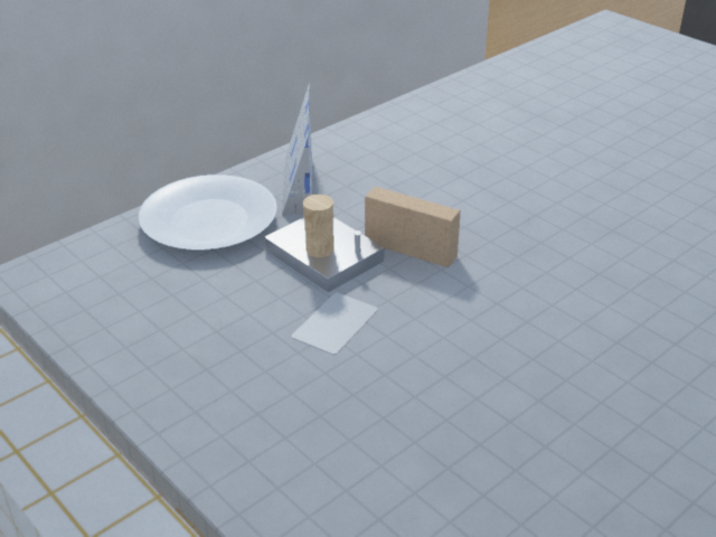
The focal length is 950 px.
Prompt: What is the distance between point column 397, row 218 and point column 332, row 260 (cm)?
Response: 8.7

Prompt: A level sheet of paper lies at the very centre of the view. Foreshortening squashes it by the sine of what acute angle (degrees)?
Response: 36

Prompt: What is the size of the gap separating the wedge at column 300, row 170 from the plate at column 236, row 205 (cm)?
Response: 1.1

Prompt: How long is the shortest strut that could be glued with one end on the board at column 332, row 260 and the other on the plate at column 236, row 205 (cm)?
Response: 1.3

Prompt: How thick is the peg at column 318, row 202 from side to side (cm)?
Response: 3.2

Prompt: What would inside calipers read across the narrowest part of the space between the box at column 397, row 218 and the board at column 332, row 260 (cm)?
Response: 1.0

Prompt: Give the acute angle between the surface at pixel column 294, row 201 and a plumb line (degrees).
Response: 0

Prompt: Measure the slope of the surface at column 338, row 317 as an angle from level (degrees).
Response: 0

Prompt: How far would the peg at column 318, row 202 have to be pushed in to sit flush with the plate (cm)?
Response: 6.1

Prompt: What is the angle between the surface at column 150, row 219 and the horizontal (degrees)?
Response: 21

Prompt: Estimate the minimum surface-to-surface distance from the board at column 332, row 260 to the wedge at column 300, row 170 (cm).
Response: 2.2

